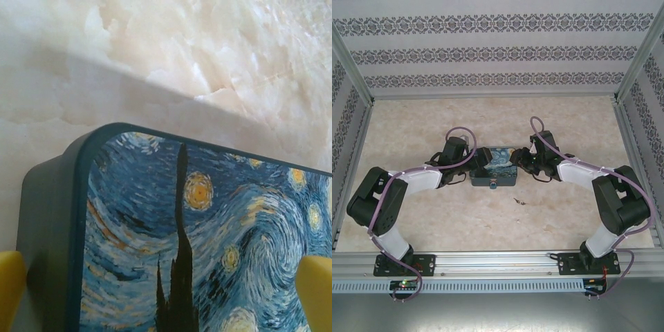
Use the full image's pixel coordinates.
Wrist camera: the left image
1. How far should the hand move laterally to line up with the lid at 218,229?
0.8in right.
2. As seen by the hand camera, should the hand move up or down to line up on the lid at 218,229?
Up.
3. Range to the lid at 218,229?
About 3.6in.
